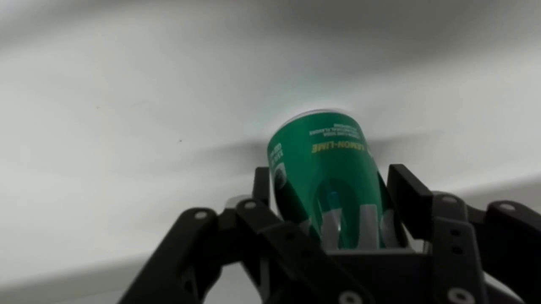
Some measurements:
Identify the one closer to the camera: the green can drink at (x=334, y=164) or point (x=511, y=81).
The green can drink at (x=334, y=164)
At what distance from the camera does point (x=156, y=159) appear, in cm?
17.7 centimeters
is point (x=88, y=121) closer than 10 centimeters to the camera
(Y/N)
N
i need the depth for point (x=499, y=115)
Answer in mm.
187 millimeters
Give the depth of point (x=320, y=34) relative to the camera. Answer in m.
0.131 meters
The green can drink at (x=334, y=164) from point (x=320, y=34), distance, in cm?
5.8 centimeters
